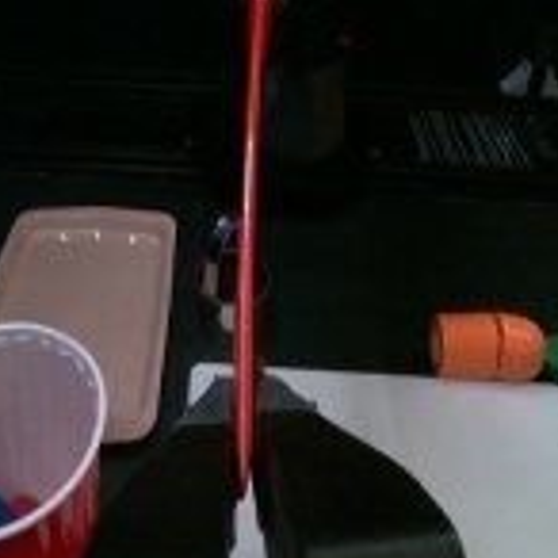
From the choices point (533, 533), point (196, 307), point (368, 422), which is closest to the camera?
point (533, 533)

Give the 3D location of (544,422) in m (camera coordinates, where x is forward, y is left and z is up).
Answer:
(0.390, -0.169, -0.069)

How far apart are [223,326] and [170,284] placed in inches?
2.11

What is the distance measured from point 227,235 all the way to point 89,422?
0.161m

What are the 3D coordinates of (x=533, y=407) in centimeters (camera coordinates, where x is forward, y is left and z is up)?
(39.6, -16.4, -6.3)

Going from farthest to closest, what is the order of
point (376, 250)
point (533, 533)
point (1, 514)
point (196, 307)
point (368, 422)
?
point (376, 250) → point (196, 307) → point (368, 422) → point (533, 533) → point (1, 514)

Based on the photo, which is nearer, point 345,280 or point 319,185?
point 345,280

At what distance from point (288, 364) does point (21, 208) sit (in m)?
0.269

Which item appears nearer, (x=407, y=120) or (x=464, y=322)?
(x=464, y=322)

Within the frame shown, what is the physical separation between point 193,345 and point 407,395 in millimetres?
147

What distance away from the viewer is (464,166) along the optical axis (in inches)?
22.28

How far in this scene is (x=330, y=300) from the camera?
1.497 feet

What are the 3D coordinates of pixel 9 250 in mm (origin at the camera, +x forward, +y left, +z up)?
(446, 211, 17)

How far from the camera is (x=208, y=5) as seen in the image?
62.6cm

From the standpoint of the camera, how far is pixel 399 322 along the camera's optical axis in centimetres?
44.4

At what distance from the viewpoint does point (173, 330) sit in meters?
0.421

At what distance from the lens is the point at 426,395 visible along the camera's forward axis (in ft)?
1.298

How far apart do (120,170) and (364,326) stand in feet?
0.839

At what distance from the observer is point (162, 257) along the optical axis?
1.535ft

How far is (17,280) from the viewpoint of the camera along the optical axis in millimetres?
442

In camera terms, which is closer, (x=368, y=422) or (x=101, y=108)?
(x=368, y=422)

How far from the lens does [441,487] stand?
0.351m

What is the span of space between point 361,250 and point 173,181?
7.01 inches
